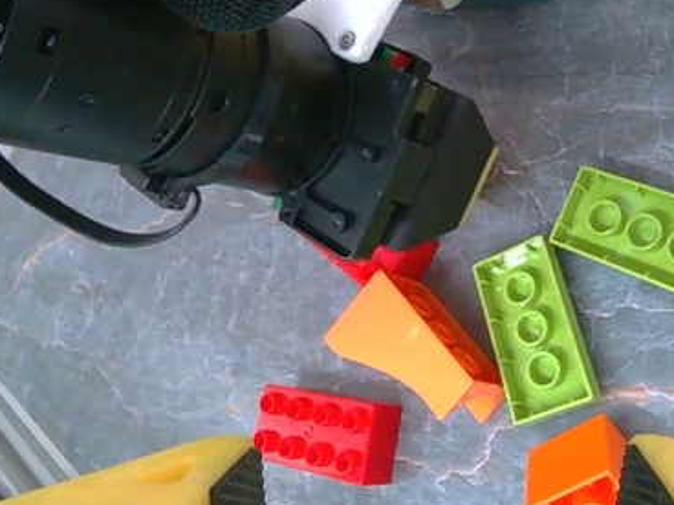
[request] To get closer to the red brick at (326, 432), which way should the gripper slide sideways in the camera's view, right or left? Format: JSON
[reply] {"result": "left"}
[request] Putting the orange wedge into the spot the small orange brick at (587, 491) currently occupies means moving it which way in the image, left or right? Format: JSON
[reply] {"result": "right"}
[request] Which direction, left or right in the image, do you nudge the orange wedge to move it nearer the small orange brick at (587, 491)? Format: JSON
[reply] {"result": "right"}
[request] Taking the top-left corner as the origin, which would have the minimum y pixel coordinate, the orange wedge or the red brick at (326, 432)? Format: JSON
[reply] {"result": "the orange wedge"}
